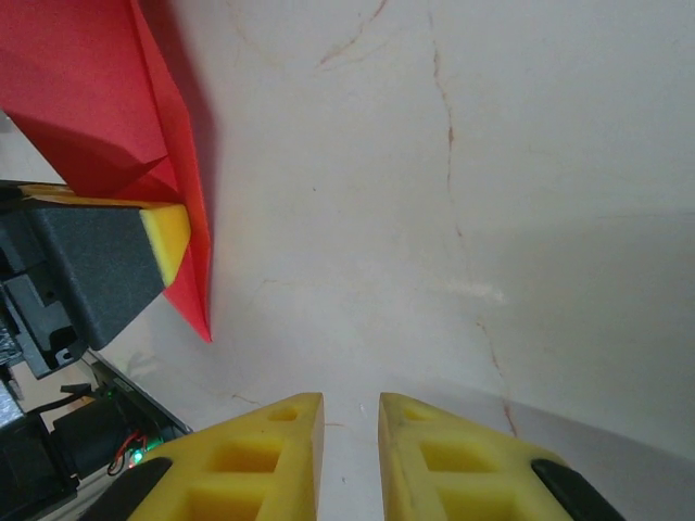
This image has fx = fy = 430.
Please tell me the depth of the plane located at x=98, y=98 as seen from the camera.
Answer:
15.2 centimetres
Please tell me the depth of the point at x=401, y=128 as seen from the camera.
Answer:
10.6 centimetres
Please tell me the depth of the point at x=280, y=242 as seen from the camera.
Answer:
15.8 centimetres
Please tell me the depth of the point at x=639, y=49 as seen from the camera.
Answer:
6.9 centimetres
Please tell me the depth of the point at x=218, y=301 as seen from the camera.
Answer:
21.3 centimetres
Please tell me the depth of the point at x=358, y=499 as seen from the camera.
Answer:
18.3 centimetres
